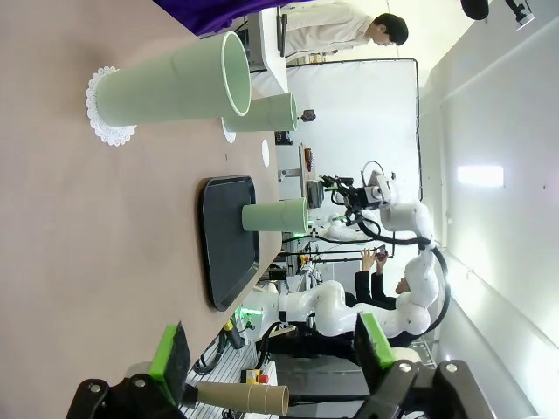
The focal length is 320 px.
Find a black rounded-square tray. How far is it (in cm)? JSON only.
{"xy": [230, 248], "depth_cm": 69.9}
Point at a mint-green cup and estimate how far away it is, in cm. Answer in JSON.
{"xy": [198, 80], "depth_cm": 25.6}
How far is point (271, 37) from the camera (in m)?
1.35
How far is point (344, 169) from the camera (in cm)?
365.2
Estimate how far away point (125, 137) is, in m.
0.35
